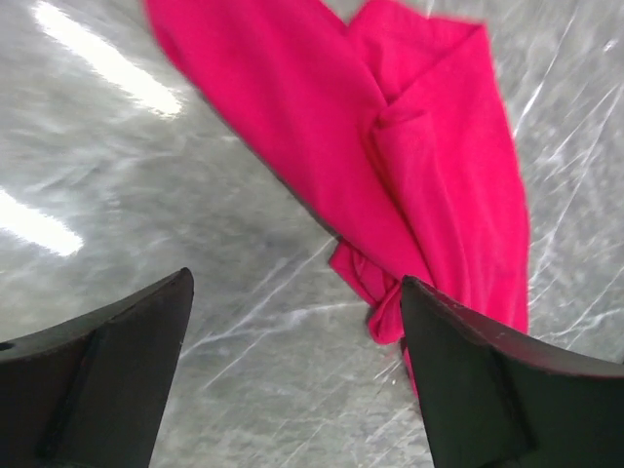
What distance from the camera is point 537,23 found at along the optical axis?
0.990ft

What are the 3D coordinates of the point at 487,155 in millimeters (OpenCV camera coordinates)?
(138, -63, 297)

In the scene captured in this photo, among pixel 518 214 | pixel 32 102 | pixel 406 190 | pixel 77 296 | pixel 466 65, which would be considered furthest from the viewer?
pixel 518 214

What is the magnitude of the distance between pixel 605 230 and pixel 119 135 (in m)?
0.47

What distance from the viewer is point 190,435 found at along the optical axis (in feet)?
0.88

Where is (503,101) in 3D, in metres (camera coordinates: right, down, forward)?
(0.156, -0.109, 0.307)

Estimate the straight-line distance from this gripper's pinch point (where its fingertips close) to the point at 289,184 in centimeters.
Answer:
11.4

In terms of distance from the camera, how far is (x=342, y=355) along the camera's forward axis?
0.994 ft

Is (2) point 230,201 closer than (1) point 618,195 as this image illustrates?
Yes

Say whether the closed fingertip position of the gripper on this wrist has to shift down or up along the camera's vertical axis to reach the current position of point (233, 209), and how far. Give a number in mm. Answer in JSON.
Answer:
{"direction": "up", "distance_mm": 35}

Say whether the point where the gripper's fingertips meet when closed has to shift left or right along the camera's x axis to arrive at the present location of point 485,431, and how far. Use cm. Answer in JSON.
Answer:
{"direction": "right", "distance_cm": 4.2}

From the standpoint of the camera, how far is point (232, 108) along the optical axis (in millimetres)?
222

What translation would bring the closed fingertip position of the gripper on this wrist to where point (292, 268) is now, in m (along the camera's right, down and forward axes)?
(-0.007, 0.005, 0.118)

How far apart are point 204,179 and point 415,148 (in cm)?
13.6

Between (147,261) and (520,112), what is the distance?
12.24 inches

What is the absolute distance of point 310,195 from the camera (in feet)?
0.81

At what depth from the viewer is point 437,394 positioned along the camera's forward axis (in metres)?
0.11

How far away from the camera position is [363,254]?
0.27 m

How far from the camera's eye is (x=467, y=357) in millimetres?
86

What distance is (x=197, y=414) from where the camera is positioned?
26.5 cm

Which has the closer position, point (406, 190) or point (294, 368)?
point (406, 190)

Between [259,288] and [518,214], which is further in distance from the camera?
[518,214]

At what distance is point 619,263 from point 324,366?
37.1cm

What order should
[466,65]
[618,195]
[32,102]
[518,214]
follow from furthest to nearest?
[618,195], [518,214], [466,65], [32,102]

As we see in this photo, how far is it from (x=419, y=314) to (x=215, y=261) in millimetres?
155

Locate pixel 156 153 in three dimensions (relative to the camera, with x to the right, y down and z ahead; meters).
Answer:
(-0.088, -0.047, 0.216)

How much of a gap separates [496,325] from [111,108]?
0.682 feet
